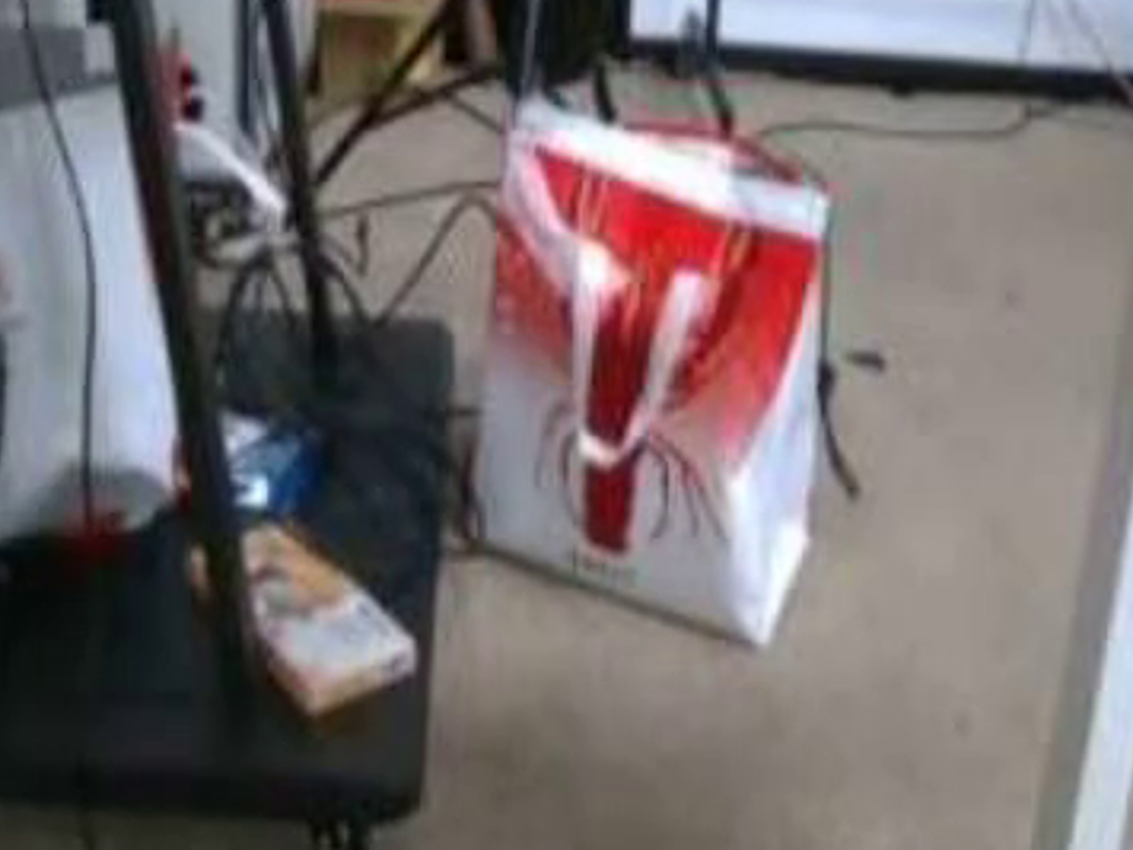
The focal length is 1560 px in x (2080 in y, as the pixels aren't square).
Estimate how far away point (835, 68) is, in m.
3.03
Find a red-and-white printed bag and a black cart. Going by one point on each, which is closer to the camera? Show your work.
Red-and-white printed bag: at (657, 405), depth ≈ 132.7 cm
Black cart: at (84, 705), depth ≈ 109.1 cm
Compare the depths: 109.1 < 132.7
Answer: black cart
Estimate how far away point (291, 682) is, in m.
1.10
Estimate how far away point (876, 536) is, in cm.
155.6
